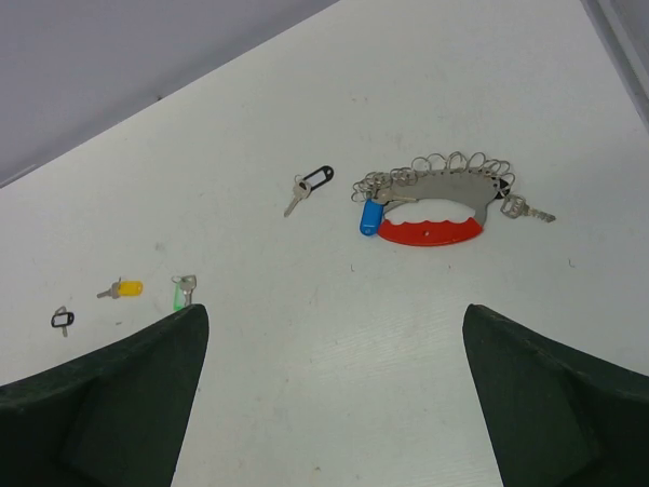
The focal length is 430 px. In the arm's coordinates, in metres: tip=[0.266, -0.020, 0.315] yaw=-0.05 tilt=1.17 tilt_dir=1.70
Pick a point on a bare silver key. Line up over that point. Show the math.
Bare silver key: pixel (514, 205)
Spot straight below the gripper: (465, 350)
Offset right in the image: about 0.062 m
Offset up in the image: about 0.146 m
Image right, in the arm's axes = (cos(yaw), sin(yaw)) = (cos(-0.05), sin(-0.05)) = (0.999, -0.050)
Image up, in the arm's axes = (-sin(yaw), cos(yaw)) = (0.050, 0.999)
Move = offset right * image right + offset up * image up = 0.062 * (0.999, -0.050) + 0.146 * (0.050, 0.999) = (0.069, 0.143) m
Target = tip + move = (0.266, -0.020) + (0.069, 0.143) = (0.335, 0.123) m
Distance to move = sqrt(0.069^2 + 0.143^2) = 0.159 m
Lined up before moving (within 0.02 m)? 0.159 >= 0.02, so no
